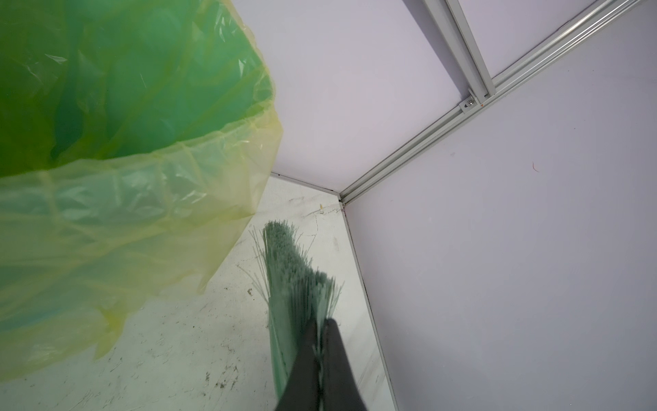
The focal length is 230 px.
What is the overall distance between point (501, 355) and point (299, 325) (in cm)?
48.7

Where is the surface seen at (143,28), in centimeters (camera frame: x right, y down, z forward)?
(-14.7, -13.4, 19.0)

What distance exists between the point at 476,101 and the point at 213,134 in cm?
51.5

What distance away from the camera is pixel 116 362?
23.1cm

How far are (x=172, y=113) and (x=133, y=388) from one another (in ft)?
0.846

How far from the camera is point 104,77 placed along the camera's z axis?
0.211 meters

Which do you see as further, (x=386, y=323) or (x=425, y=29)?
(x=386, y=323)

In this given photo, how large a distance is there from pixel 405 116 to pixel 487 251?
0.297 m

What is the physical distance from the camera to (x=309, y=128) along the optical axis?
18.04 inches

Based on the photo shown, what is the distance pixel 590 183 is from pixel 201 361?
603 mm

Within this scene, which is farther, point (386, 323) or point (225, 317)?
point (386, 323)

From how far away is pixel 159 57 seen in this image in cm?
19.8

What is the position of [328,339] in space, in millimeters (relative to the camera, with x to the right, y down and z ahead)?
(2, 44, 80)

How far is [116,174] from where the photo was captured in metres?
0.074

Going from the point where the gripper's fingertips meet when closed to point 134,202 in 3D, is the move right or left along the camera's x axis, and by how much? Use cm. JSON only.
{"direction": "left", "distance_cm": 6.3}

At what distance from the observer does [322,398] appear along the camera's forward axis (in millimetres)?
65

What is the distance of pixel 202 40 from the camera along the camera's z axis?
178 mm

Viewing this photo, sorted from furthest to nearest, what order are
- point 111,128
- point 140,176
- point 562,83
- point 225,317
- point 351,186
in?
point 351,186
point 562,83
point 225,317
point 111,128
point 140,176

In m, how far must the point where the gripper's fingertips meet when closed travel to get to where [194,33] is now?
0.216

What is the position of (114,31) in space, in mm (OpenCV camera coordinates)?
(-173, -134, 192)

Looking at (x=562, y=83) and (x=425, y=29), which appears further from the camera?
(x=562, y=83)

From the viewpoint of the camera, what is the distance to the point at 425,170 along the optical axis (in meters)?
0.550

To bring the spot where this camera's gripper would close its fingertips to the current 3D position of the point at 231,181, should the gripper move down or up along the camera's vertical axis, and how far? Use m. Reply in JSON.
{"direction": "up", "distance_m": 0.061}

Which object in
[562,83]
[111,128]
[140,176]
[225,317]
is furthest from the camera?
[562,83]

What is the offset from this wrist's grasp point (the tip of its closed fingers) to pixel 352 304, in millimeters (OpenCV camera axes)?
(65, 151, 400)

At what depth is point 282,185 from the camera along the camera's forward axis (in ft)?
1.678

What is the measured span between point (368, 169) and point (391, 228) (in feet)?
0.526
